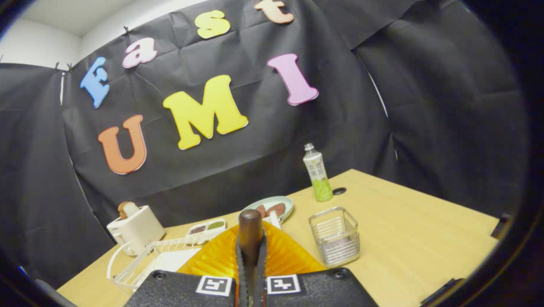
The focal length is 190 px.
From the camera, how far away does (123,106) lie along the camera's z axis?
0.711 m

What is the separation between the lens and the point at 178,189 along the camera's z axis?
79.0cm

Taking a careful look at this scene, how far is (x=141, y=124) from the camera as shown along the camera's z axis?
2.434 feet

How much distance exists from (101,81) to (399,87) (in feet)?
5.157

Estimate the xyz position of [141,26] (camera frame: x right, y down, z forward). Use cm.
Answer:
(-76.6, -89.7, 66.1)

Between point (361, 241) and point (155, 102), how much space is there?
983 mm

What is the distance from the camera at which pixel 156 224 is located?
22.64 inches

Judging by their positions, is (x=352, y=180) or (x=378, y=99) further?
(x=378, y=99)

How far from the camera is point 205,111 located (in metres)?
0.798

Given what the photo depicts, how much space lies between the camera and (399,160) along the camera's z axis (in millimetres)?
875

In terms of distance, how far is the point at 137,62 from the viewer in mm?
695

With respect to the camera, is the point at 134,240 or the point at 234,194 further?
the point at 234,194

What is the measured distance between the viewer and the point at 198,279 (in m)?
0.061

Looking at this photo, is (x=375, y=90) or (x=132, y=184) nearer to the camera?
(x=132, y=184)

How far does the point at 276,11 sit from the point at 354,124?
2.891 feet

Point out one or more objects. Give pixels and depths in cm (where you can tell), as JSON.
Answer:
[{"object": "light wooden tabletop", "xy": [416, 238]}, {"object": "orange ribbed plate", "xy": [281, 256]}, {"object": "small white divided dish", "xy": [206, 228], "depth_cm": 59.6}, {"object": "white toaster", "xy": [135, 226], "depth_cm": 45.0}, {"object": "pale green oval dish", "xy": [271, 207]}, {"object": "white wire dish rack", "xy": [141, 263]}]

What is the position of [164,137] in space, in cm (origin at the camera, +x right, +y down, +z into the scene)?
(-49.3, -8.4, 77.0)

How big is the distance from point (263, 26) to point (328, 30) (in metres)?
0.373
